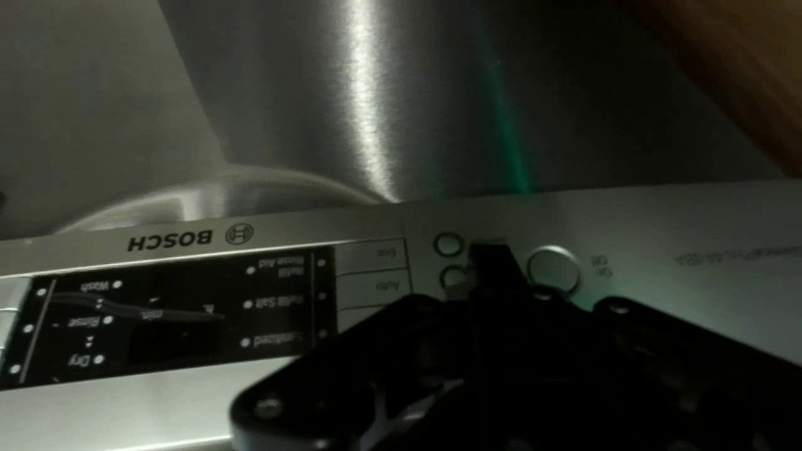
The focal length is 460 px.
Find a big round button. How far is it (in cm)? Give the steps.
Pixel: (552, 270)
Edge pixels: (529, 259), (580, 274)
Size in the image = √((580 − 529)² + (274 − 259)²) = 53 px
Actual size ≈ 2.1 cm
Distance from the camera = focal length × actual size ÷ size in the image = 460 × 2.1 ÷ 53 = 18.2 cm
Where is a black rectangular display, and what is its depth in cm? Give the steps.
Pixel: (160, 317)
Edge pixels: (12, 334), (335, 295)
Size in the image = √((335 − 12)² + (334 − 295)²) = 325 px
Actual size ≈ 12.1 cm
Distance from the camera = focal length × actual size ÷ size in the image = 460 × 12.1 ÷ 325 = 17.1 cm
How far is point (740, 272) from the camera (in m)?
0.194
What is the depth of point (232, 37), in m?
0.350
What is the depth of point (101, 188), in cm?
24.3
